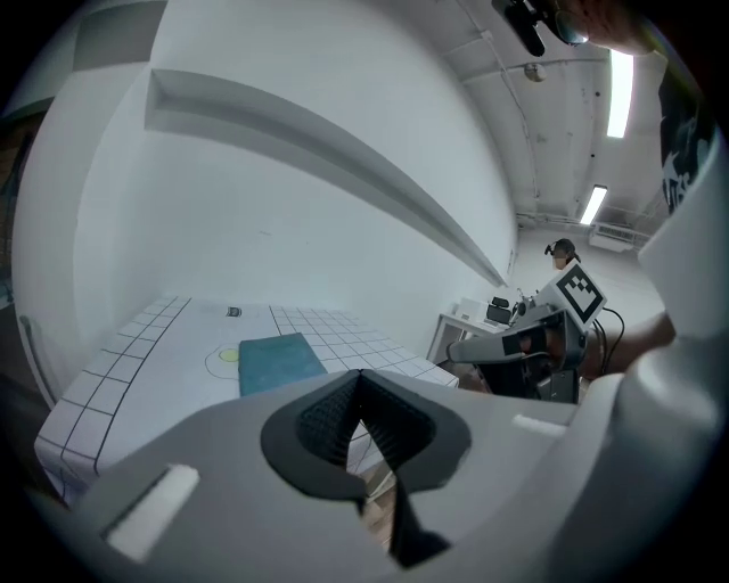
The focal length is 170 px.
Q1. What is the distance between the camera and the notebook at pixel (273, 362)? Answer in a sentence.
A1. From the viewpoint of this photo, the notebook at pixel (273, 362) is 302 mm away.

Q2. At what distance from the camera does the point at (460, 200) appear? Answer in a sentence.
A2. The distance from the camera to the point at (460, 200) comes out to 1100 mm.

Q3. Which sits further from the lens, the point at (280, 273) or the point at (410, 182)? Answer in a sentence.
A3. Checking the point at (410, 182) against the point at (280, 273), the farther from the camera turns out to be the point at (410, 182).

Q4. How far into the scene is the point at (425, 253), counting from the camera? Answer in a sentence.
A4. The z-distance from the camera to the point at (425, 253) is 1160 mm.

